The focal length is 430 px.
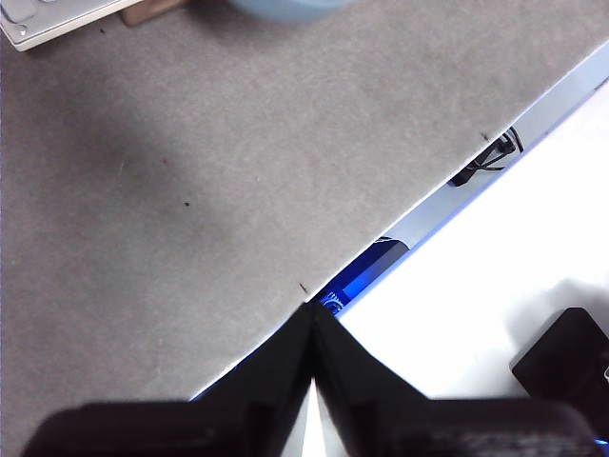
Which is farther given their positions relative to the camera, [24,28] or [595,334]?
[595,334]

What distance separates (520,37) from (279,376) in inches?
17.78

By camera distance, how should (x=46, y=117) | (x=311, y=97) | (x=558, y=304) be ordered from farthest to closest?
(x=558, y=304), (x=311, y=97), (x=46, y=117)

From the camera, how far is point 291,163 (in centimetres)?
34.6

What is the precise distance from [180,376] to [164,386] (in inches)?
0.46

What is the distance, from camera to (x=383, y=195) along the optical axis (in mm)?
359

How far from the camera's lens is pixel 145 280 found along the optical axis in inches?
12.02

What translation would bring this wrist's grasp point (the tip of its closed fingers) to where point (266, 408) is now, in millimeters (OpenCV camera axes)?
(-8, 0, -52)

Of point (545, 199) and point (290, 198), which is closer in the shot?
point (290, 198)

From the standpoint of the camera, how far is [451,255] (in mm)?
366

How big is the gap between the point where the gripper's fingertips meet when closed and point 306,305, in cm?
0.9

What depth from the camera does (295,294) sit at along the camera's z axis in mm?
328

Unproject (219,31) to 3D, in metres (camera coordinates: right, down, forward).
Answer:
(-0.074, -0.159, 0.350)

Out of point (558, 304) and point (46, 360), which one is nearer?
point (46, 360)

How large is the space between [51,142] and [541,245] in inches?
15.96

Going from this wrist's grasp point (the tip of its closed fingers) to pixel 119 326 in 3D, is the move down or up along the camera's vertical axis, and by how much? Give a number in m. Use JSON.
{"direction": "down", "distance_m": 0.037}

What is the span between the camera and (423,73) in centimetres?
38.9

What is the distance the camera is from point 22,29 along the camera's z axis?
26.9 cm

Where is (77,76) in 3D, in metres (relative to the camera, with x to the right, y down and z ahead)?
(-0.172, -0.112, 0.318)

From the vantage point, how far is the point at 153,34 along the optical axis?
0.34m

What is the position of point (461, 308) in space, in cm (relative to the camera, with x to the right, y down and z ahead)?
(12.4, 6.6, 35.9)

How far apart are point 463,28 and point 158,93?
0.28 m

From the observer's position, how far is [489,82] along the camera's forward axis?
40.5 cm

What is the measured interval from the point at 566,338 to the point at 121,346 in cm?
34.9

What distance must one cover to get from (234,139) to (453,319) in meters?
0.23

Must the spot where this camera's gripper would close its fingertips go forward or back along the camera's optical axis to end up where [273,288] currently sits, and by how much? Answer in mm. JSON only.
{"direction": "forward", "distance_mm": 202}

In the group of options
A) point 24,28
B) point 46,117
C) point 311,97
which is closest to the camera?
point 24,28
